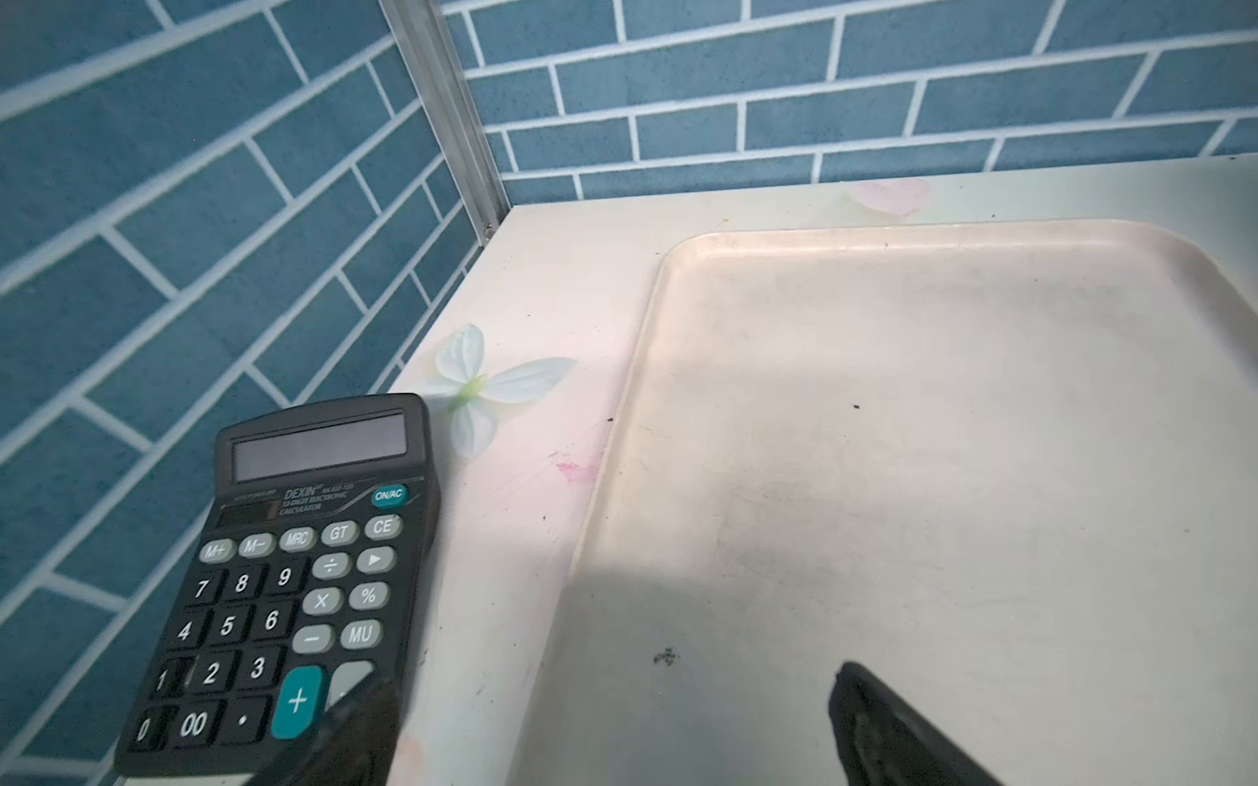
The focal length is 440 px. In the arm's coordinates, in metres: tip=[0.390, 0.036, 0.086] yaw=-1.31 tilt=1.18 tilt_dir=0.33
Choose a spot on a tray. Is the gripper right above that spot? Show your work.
Tray: pixel (932, 456)
Going straight down, the gripper lands at: (645, 739)
Gap right in the picture ≈ 0.132 m
Gap up in the picture ≈ 0.092 m
Picture right, in the arm's axes = (cos(yaw), sin(yaw)) = (cos(-1.31), sin(-1.31)) = (0.258, -0.966)
Picture up, in the arm's axes = (-sin(yaw), cos(yaw)) = (0.966, 0.258)
Move = gap right · picture right + gap up · picture up = 0.132 · (0.258, -0.966) + 0.092 · (0.966, 0.258) = (0.123, -0.104) m
Goal = tip + move = (0.390, 0.036) + (0.123, -0.104) = (0.513, -0.068) m
Length of the move = √(0.123² + (-0.104)²) = 0.161 m
Lined up (within 0.02 m)? 0.161 ≥ 0.02, so no
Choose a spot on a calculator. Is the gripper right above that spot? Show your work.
Calculator: pixel (295, 604)
Going straight down, the gripper lands at: (645, 739)
Gap right in the picture ≈ -0.144 m
Gap up in the picture ≈ 0.047 m
Picture right, in the arm's axes = (cos(yaw), sin(yaw)) = (cos(-1.31), sin(-1.31)) = (0.258, -0.966)
Picture up, in the arm's axes = (-sin(yaw), cos(yaw)) = (0.966, 0.258)
Move = gap right · picture right + gap up · picture up = -0.144 · (0.258, -0.966) + 0.047 · (0.966, 0.258) = (0.008, 0.151) m
Goal = tip + move = (0.390, 0.036) + (0.008, 0.151) = (0.398, 0.187) m
Length of the move = √(0.008² + 0.151²) = 0.151 m
Lined up (within 0.02 m)? 0.151 ≥ 0.02, so no
